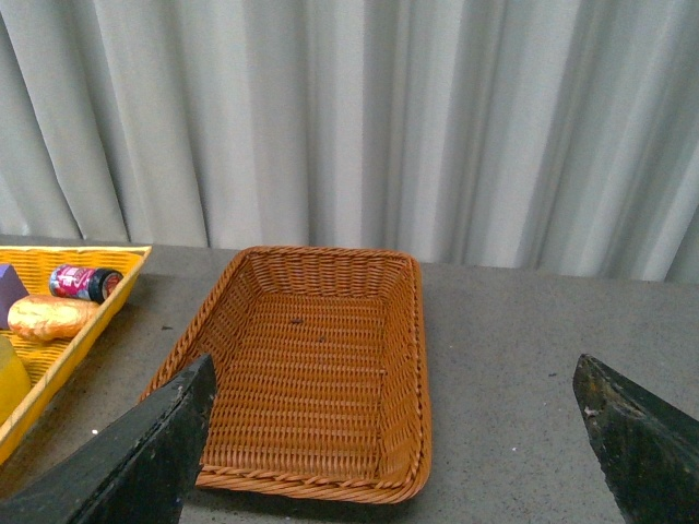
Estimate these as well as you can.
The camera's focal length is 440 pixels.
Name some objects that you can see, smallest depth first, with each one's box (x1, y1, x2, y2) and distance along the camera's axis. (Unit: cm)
- yellow bin: [0, 247, 151, 464]; 49.5 cm
- brown wicker basket: [143, 247, 431, 503]; 50.0 cm
- bread roll: [8, 295, 99, 342]; 50.7 cm
- purple box: [0, 264, 28, 330]; 55.0 cm

